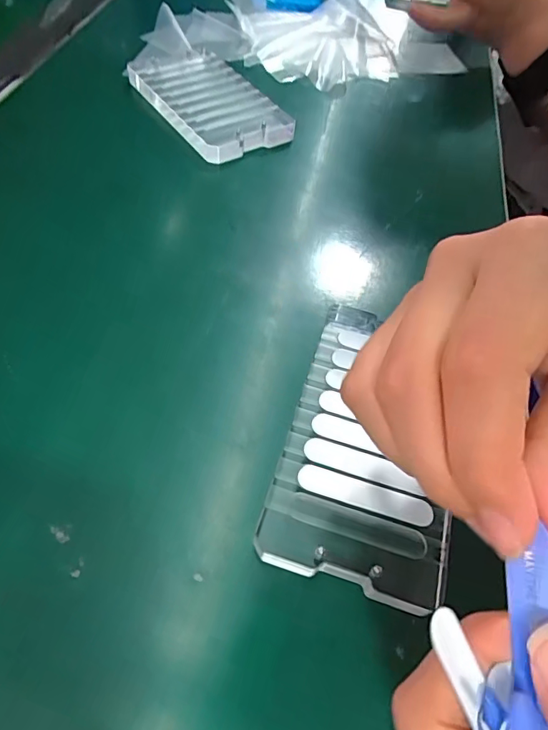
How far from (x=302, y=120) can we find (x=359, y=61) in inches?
3.89

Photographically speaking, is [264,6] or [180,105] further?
[264,6]

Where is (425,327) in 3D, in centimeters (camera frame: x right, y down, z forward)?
(3.8, -0.9, 12.3)

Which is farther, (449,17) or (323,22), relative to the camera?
(323,22)

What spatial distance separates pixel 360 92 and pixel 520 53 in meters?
0.14

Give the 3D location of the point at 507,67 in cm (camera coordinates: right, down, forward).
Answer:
(19.8, -25.4, 41.4)

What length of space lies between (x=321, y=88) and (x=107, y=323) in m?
0.25

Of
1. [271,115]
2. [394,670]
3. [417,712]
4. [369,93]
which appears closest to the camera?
[417,712]

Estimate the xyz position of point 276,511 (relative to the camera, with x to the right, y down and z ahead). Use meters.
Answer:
(0.001, 0.054, 0.180)

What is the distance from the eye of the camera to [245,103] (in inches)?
13.34

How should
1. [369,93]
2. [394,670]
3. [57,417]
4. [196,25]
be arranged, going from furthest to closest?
[196,25] → [369,93] → [57,417] → [394,670]

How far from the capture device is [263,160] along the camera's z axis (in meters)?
0.32

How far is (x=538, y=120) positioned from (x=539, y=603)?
0.46 m

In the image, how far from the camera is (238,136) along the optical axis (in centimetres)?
31.4

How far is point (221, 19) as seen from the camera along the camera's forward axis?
42.0cm

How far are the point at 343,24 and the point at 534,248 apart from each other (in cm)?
41.8

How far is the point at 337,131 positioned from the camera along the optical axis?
1.134 feet

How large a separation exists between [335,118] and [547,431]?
31.0 cm

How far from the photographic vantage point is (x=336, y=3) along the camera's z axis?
0.43 m

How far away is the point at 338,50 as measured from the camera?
413 mm

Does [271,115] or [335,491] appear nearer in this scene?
[335,491]

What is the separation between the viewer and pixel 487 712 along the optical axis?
0.10 m

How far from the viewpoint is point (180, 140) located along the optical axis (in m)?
0.33
